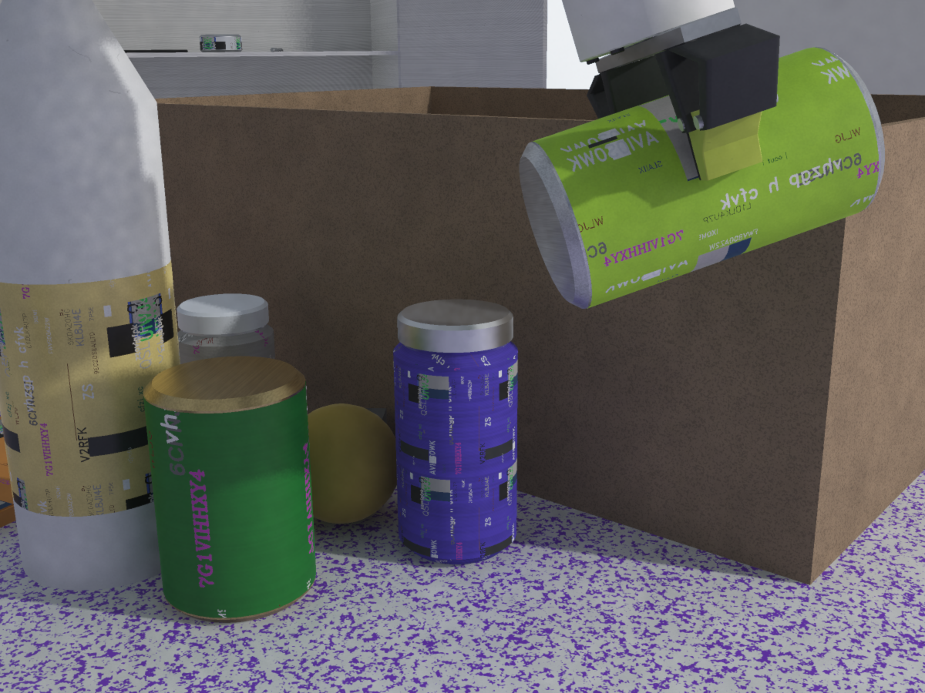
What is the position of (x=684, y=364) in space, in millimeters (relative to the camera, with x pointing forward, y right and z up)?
(519, 114, -9)

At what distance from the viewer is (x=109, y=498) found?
0.492 meters

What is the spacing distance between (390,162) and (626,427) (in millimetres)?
217

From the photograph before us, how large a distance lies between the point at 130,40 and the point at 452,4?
2.446 feet

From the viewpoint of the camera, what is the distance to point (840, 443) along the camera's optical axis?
19.67 inches

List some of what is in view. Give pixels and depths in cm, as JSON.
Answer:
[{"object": "can", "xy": [671, 222], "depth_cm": 35.7}, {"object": "ball", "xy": [350, 463], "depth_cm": 53.7}]

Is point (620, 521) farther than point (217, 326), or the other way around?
point (217, 326)

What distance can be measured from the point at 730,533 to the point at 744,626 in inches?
2.63

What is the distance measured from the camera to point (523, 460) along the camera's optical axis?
1.981 ft

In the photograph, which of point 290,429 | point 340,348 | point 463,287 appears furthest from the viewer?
point 340,348

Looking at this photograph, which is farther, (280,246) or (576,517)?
(280,246)

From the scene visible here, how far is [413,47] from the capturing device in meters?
2.120

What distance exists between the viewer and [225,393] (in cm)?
44.9

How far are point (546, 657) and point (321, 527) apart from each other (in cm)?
17.3

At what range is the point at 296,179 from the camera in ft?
2.227

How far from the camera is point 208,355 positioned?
624mm

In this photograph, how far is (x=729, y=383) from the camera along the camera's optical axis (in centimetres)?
50.5

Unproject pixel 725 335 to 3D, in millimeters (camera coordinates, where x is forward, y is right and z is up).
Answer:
(501, 130, 6)
